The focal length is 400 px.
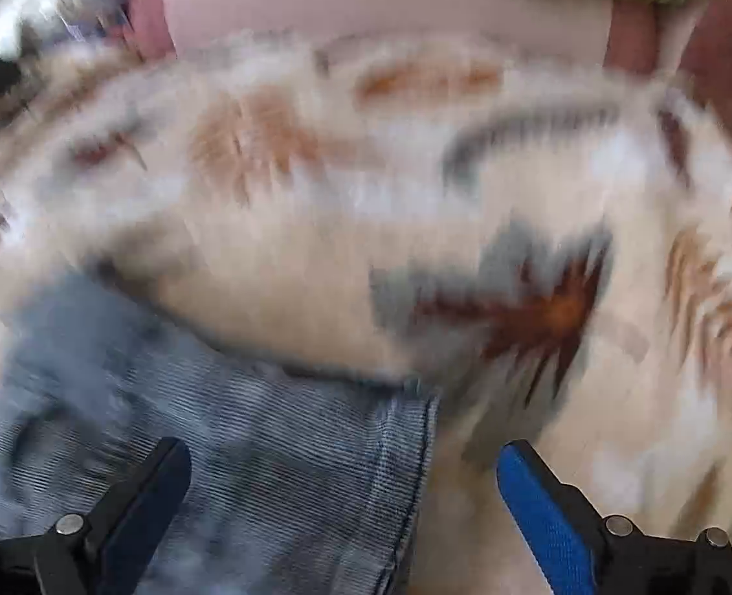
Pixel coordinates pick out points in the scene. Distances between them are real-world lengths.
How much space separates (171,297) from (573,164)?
291 mm

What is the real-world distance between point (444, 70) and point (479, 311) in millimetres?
301

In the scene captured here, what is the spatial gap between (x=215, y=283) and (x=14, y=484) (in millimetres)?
151

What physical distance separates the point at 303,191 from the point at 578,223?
0.583 ft

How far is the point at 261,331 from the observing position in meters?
0.194

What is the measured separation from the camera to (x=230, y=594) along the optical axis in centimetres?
9.6

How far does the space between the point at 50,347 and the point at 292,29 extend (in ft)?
1.610

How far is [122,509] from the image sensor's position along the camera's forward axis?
63 millimetres

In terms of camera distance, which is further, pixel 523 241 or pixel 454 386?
pixel 523 241

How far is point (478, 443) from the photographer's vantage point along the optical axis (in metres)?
0.160

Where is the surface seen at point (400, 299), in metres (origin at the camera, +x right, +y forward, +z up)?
(0.018, 0.205, -0.001)

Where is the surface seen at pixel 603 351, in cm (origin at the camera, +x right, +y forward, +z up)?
(12.2, 17.7, -2.5)

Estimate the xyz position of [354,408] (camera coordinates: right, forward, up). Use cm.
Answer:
(-0.4, 12.8, -3.7)

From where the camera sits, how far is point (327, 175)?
0.858ft

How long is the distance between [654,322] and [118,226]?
354 mm

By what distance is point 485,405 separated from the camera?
170 millimetres

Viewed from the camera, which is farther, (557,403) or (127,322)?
(557,403)

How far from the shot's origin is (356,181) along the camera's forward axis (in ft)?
0.841

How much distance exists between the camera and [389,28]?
1.414 ft

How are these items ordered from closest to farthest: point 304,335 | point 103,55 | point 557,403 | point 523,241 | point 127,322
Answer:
point 127,322 → point 557,403 → point 304,335 → point 523,241 → point 103,55

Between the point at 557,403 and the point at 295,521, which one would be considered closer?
the point at 295,521

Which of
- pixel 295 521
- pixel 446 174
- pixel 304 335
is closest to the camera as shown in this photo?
pixel 295 521

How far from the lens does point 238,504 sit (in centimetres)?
11.1
